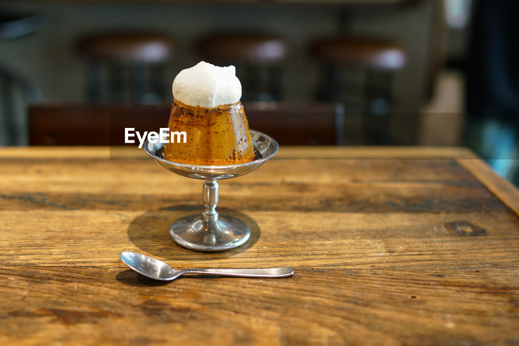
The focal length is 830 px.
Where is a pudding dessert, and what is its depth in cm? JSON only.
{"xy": [208, 118], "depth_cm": 68.0}
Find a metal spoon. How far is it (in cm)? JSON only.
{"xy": [172, 273], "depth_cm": 65.6}
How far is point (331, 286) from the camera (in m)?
0.65
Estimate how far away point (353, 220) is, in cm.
73.2
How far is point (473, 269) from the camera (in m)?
0.67
